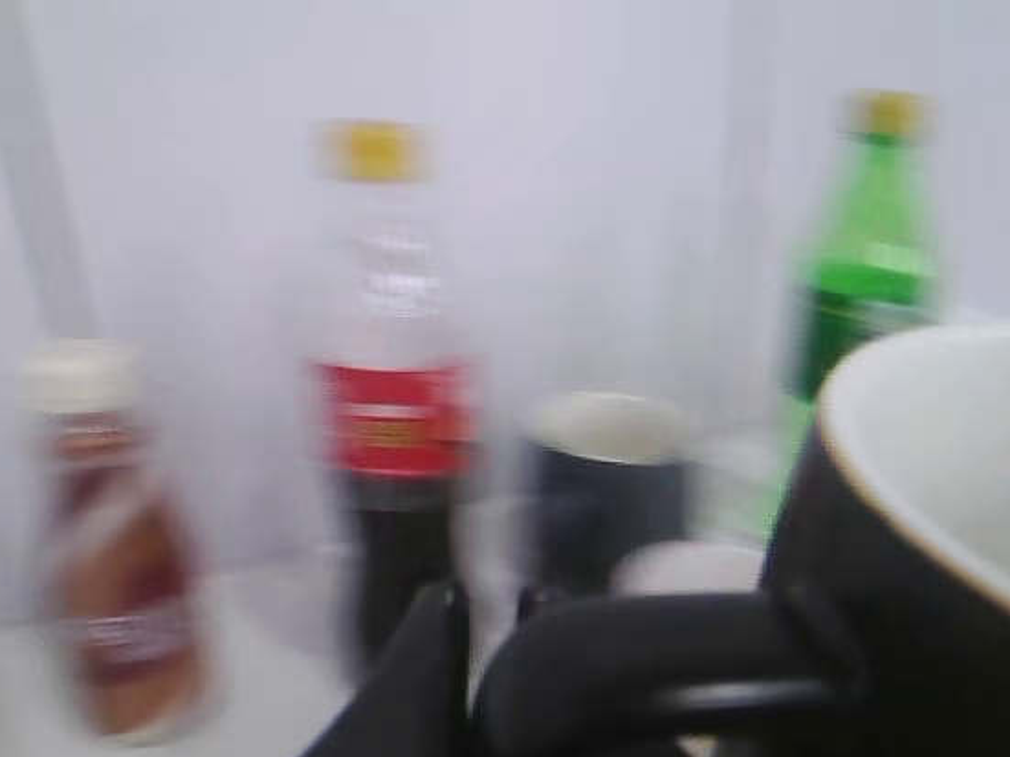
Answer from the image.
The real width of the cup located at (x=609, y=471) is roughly 2.9 inches.
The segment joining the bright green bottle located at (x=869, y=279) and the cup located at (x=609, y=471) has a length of 6.1 inches.
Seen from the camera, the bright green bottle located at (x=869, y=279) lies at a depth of 16.9 inches.
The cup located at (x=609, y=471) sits 16.3 inches from the camera.
